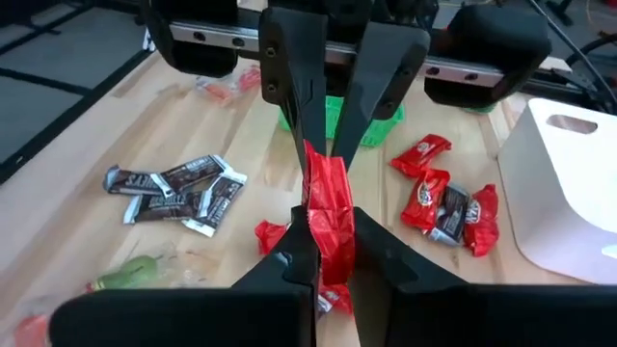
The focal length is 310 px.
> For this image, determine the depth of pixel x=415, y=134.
Around 0.430 m
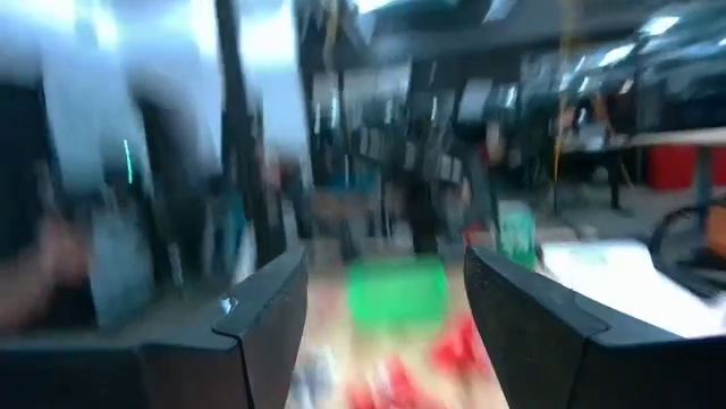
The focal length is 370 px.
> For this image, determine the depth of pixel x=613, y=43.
Around 3.623 m
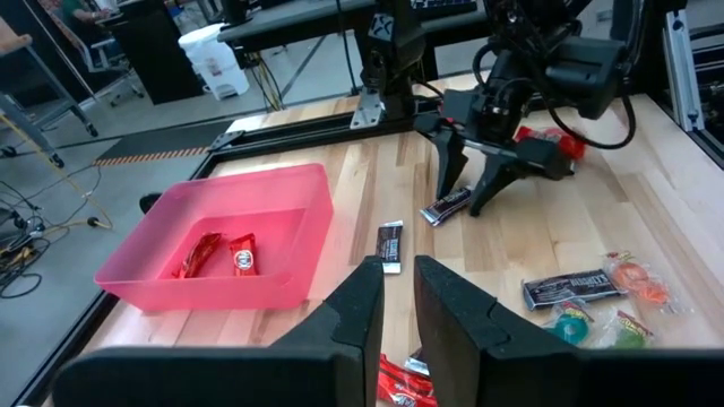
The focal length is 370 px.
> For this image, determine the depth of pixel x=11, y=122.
Around 3.144 m
